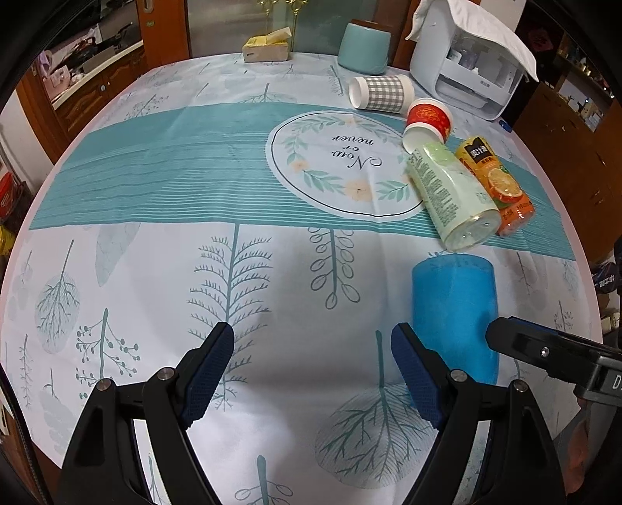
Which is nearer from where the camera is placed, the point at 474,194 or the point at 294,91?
the point at 474,194

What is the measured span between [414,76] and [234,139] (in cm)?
51.1

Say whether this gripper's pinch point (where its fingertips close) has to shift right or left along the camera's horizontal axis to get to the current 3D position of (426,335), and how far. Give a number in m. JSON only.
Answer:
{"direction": "right", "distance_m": 0.076}

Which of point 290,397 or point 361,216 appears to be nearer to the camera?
point 290,397

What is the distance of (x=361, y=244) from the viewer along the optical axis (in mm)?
200

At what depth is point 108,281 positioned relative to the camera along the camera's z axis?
15.8cm

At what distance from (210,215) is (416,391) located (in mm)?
201

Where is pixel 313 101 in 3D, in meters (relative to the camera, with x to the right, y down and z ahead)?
(0.006, -0.248, 0.306)

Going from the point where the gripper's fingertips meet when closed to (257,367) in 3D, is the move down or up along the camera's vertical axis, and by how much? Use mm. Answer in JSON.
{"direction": "down", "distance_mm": 35}

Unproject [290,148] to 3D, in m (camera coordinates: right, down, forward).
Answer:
(-0.021, -0.128, 0.246)

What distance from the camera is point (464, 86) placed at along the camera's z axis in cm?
33.9

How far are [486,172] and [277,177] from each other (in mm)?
247

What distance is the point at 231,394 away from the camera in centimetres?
13.9

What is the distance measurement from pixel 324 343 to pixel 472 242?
0.591 feet

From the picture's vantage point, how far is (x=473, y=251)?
214 millimetres

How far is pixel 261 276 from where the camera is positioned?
17.9 cm

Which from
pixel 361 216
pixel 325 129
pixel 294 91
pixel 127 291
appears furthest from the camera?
pixel 294 91

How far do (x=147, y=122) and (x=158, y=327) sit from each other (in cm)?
32.6

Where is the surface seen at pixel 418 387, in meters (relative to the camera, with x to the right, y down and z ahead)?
(0.043, 0.049, 0.078)

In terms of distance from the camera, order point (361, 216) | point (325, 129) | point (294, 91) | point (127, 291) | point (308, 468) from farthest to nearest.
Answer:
point (294, 91) → point (325, 129) → point (361, 216) → point (127, 291) → point (308, 468)

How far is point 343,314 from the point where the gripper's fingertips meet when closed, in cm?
4.8

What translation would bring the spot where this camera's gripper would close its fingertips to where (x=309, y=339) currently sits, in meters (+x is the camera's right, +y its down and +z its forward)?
(0.000, 0.018, 0.031)

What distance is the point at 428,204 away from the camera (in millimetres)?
205

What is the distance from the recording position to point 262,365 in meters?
0.15

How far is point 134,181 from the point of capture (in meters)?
0.21

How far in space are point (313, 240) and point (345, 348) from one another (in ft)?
0.29

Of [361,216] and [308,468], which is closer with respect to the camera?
[308,468]
